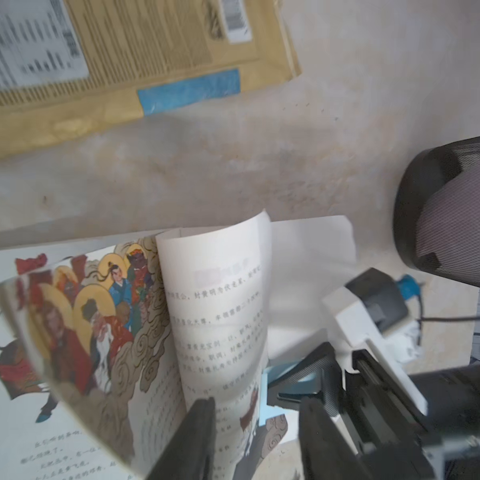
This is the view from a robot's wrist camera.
**Question:** By how much should the gripper move forward to bring its tips level with the book page at (x=215, y=265) in meters? A rough figure will do. Return JSON.
**Answer:** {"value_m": 0.09}

**Question:** Is the book page at (x=215, y=265) located on the left relative to the gripper in this image? Return JSON.
**Answer:** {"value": true}

